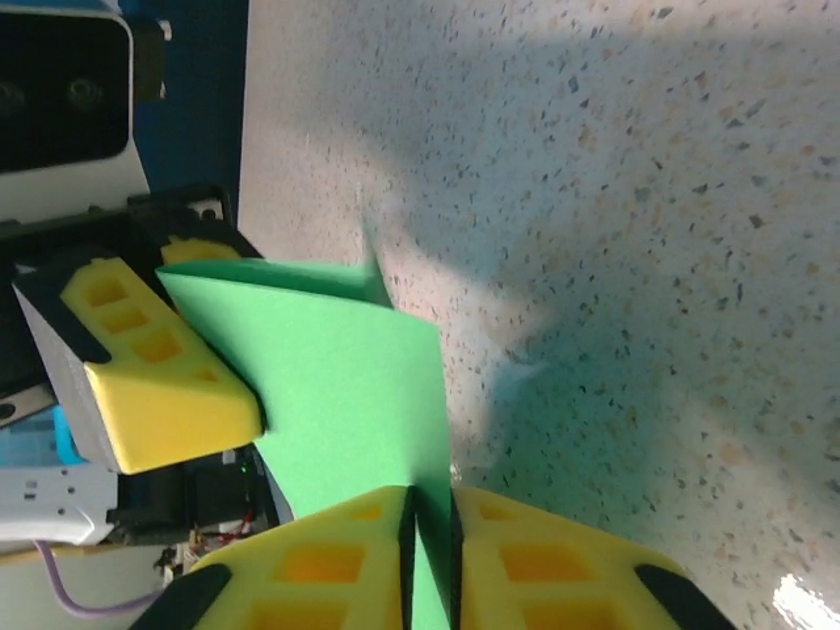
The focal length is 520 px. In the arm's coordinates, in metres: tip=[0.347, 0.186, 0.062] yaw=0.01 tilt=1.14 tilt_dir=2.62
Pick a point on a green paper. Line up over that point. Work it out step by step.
Green paper: at (343, 368)
Spot straight below the gripper: (642, 468)
Offset right in the picture ≈ -0.008 m
Offset up in the picture ≈ 0.026 m
Picture right, in the arm's axes = (cos(yaw), sin(yaw)) = (cos(0.01), sin(0.01)) = (1.000, 0.010)
Picture up, in the arm's axes = (-sin(yaw), cos(yaw)) = (-0.010, 1.000)
Move = offset right · picture right + offset up · picture up = -0.008 · (1.000, 0.010) + 0.026 · (-0.010, 1.000) = (-0.008, 0.026) m
Target = tip + move = (0.347, 0.186) + (-0.008, 0.026) = (0.339, 0.212) m
Distance to move = √((-0.008)² + 0.026²) = 0.027 m
Lined up to begin with (within 0.02 m)? 0.027 ≥ 0.02, so no
